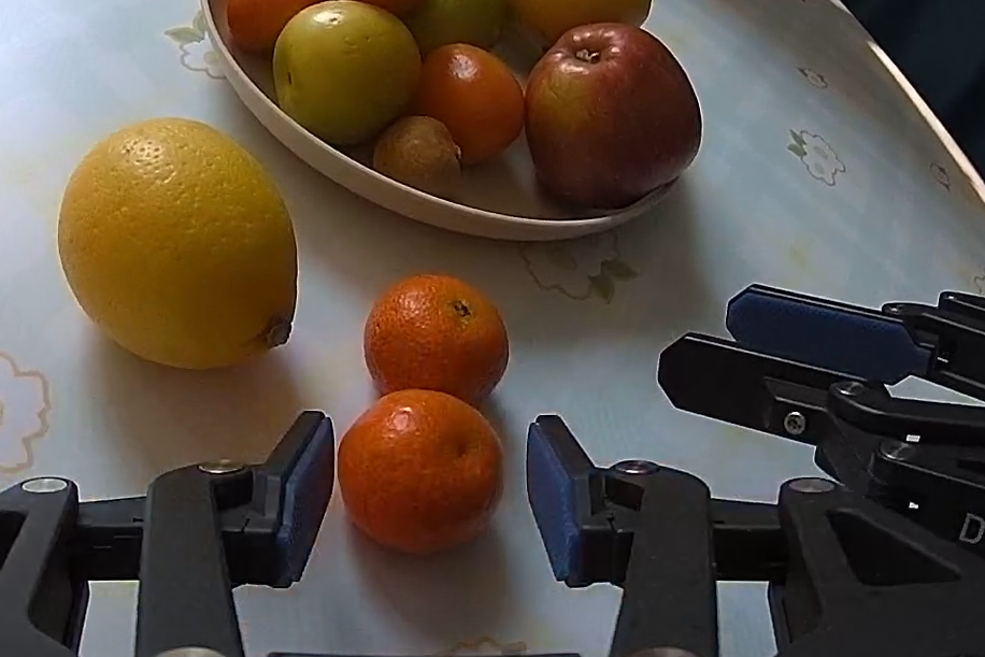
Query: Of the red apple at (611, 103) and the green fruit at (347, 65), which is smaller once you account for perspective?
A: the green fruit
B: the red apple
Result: A
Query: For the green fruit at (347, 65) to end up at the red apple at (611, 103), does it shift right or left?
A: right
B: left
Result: A
